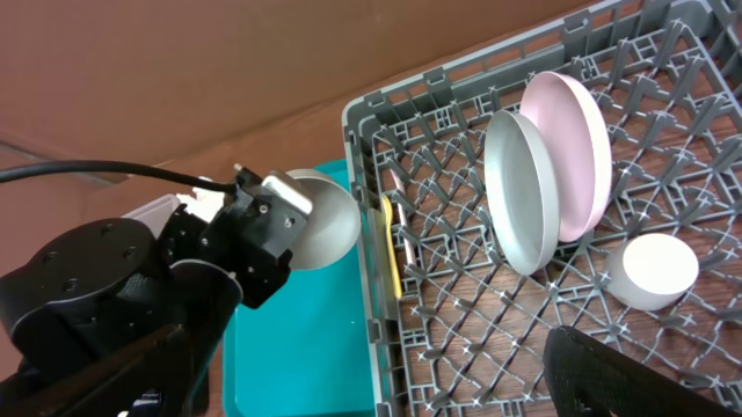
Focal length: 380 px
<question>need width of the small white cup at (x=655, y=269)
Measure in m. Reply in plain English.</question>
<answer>The real width of the small white cup at (x=655, y=269) is roughly 0.087 metres.</answer>
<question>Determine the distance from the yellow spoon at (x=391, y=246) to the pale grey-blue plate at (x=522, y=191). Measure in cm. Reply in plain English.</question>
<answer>The actual distance between the yellow spoon at (x=391, y=246) and the pale grey-blue plate at (x=522, y=191) is close to 20.1 centimetres.</answer>
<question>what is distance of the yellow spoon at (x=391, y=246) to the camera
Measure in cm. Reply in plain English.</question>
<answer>The camera is separated from the yellow spoon at (x=391, y=246) by 55.3 centimetres.</answer>
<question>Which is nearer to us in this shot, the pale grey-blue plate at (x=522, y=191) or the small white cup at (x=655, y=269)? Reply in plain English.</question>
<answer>Of the pale grey-blue plate at (x=522, y=191) and the small white cup at (x=655, y=269), nearest the camera position is the small white cup.</answer>
